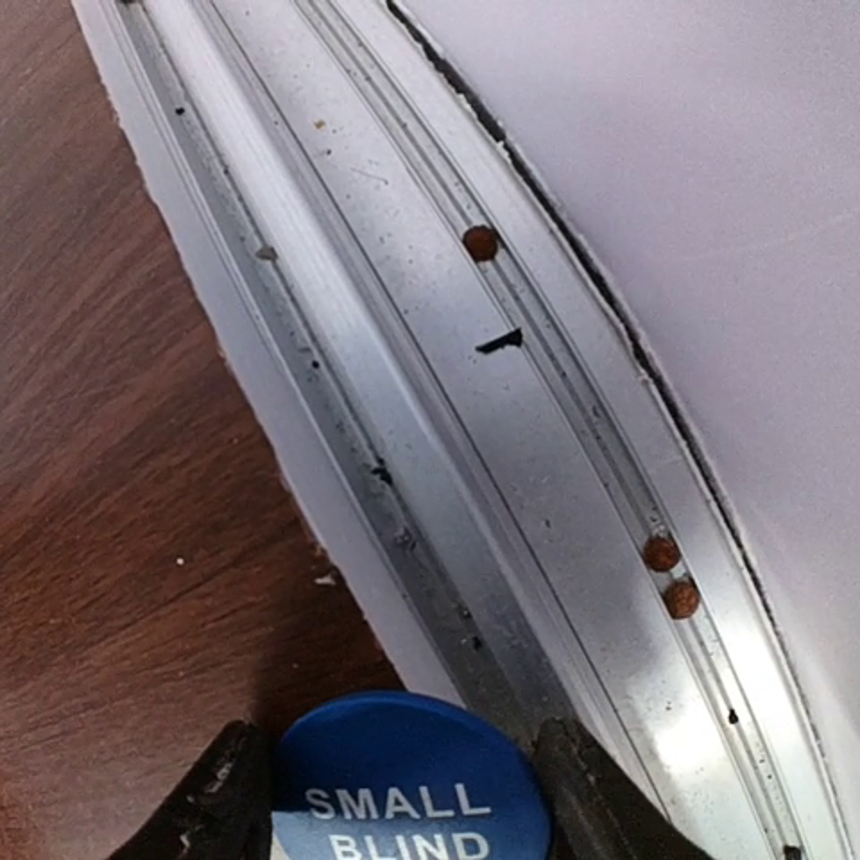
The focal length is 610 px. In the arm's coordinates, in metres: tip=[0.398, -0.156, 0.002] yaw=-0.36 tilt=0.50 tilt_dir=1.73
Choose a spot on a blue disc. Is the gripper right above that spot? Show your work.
Blue disc: pixel (384, 774)
Where the gripper would land: (404, 752)
Offset right in the image ≈ 0.000 m
Offset up in the image ≈ 0.004 m
Image right, in the arm's axes = (cos(yaw), sin(yaw)) = (cos(-0.36), sin(-0.36)) = (0.936, -0.352)
Image up, in the arm's axes = (-sin(yaw), cos(yaw)) = (0.352, 0.936)
Move = offset right × image right + offset up × image up = 0.000 × (0.936, -0.352) + 0.004 × (0.352, 0.936) = (0.001, 0.004) m
New position = tip + move = (0.398, -0.156) + (0.001, 0.004) = (0.399, -0.152) m
Distance to move = √(0.001² + 0.004²) = 0.004 m
Lined up (within 0.02 m)? 0.004 < 0.02, so yes
